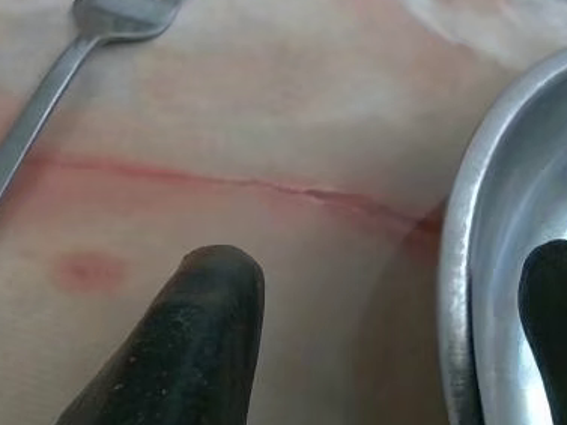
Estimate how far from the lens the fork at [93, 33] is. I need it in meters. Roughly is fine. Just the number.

0.16

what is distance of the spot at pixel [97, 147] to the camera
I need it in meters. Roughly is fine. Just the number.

0.14

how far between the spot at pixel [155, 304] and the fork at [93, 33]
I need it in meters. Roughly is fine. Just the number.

0.10

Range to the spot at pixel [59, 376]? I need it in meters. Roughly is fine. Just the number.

0.11

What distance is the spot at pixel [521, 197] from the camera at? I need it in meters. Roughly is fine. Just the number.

0.13

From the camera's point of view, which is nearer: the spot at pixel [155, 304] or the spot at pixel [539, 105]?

spot at pixel [155, 304]

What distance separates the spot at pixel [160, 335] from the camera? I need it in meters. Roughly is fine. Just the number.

0.07

